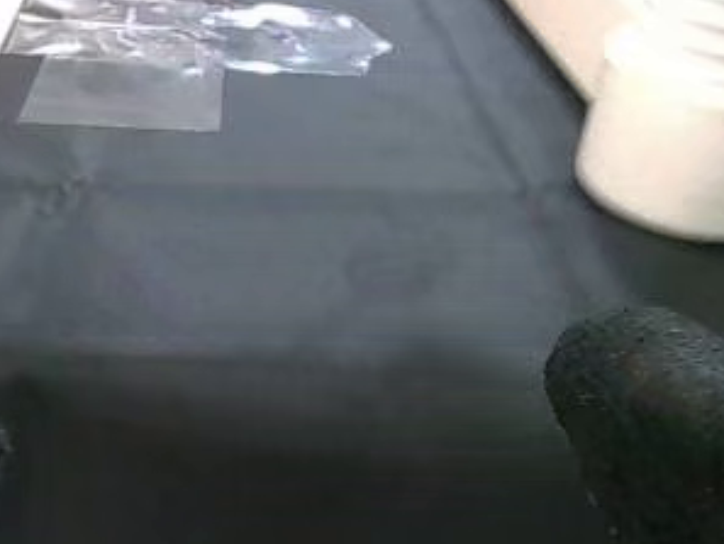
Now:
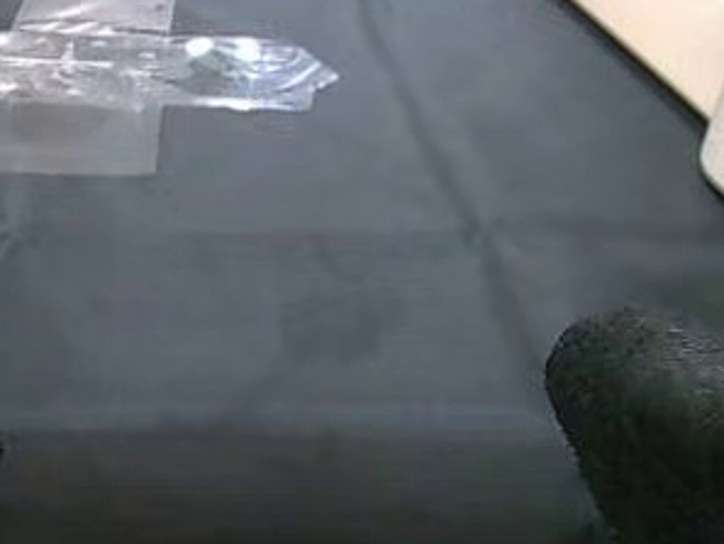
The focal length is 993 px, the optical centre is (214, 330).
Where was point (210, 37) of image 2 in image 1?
[268, 6]
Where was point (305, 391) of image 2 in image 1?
[370, 330]
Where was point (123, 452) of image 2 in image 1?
[198, 380]
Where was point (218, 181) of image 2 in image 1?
[280, 139]
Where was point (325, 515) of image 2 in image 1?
[389, 444]
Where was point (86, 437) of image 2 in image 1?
[164, 365]
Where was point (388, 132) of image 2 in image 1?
[442, 99]
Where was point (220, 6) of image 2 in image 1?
out of view
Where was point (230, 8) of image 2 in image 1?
out of view
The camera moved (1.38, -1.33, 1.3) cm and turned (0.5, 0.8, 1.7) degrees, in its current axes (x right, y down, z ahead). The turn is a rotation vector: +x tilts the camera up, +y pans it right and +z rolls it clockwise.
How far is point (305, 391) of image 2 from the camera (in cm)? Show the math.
Match in image 1: (370, 330)
Lens distortion: small
Without the rotation = (370, 330) rotated by (-0.5, -0.8, -1.7) degrees = (356, 334)
Disparity in y = 334 - 391 = -57 px
Pixels from centre = 334 - 330 = 4 px
Depth = (focal length * move down - pixels from centre * move ahead) / disparity = (993 * (-1.33) - 4 * 1.3) / (-57) = (-1320.69 - 5.2) / (-57) = -1325.89 / (-57) = 23.3 cm
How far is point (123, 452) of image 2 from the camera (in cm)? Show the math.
Match in image 1: (198, 380)
Lens distortion: small
Without the rotation = (198, 380) rotated by (-0.5, -0.8, -1.7) degrees = (186, 389)
Disparity in x = 186 - 123 = 63 px
Pixels from centre = 186 - 214 = -28 px
Depth = (focal length * move right - pixels from centre * move ahead) / disparity = (993 * 1.38 - (-28) * 1.3) / 63 = (1370.34 - (-36.4)) / 63 = 1406.74 / 63 = 22.3 cm
